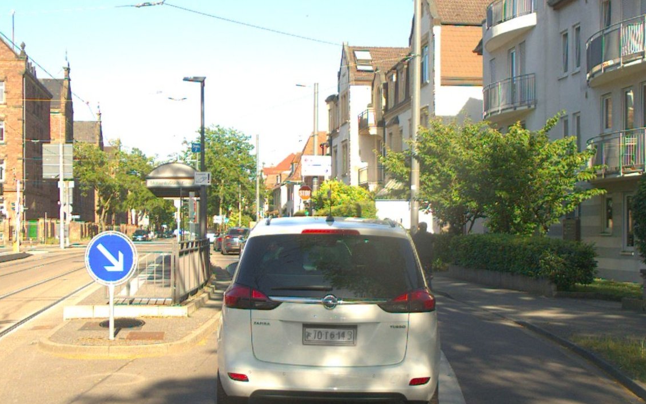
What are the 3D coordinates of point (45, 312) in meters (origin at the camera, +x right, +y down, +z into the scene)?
(-5.17, 1.97, 17.03)

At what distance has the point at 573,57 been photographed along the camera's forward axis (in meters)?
31.2

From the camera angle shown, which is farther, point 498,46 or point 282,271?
point 498,46

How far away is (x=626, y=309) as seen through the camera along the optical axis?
16.7 meters

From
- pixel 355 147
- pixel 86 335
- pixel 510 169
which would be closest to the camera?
pixel 86 335

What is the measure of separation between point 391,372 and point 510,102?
1188 inches

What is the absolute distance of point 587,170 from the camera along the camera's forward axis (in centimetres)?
2631

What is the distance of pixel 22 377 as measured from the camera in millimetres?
9546

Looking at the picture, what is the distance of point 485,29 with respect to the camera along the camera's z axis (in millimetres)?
38677

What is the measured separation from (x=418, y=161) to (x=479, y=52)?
10133 millimetres

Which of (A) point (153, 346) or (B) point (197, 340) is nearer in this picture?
(A) point (153, 346)

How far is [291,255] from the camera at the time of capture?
6.95 metres

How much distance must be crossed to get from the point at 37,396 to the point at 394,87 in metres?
52.0

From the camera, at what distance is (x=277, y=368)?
22.5 ft

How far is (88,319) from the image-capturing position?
1416 cm

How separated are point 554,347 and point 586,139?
17.6 meters

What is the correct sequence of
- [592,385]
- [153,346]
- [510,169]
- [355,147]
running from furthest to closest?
[355,147], [510,169], [153,346], [592,385]

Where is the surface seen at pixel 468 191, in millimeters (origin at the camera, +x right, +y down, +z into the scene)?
(4363, -296, 28135)

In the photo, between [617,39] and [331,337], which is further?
[617,39]

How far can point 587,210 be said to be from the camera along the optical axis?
28858 mm

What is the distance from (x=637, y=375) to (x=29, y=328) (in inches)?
356

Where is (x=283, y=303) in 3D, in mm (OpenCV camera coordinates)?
(-295, 725, 6902)

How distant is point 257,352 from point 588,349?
6501 millimetres
